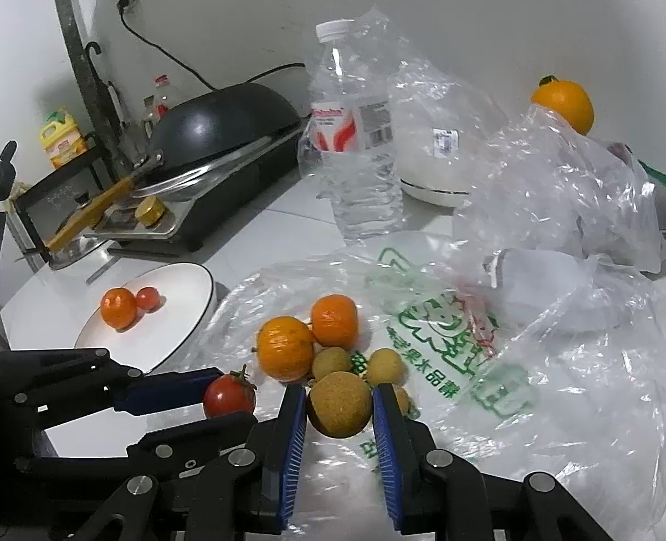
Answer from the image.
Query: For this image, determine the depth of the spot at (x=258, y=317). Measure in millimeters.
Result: 259
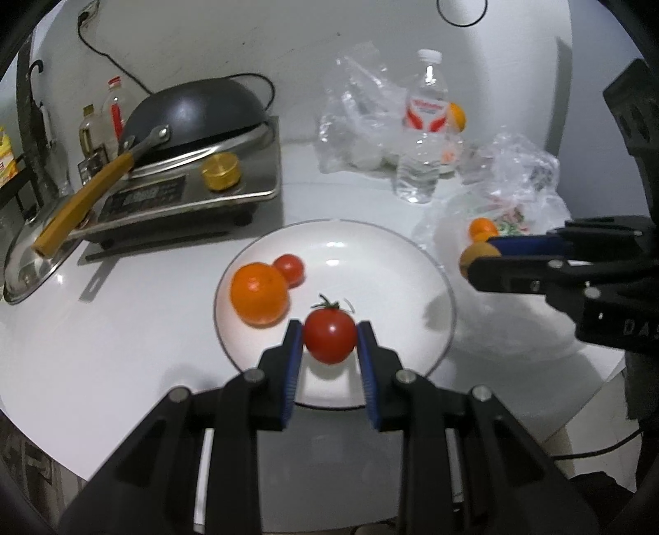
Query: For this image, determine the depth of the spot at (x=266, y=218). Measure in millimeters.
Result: 313
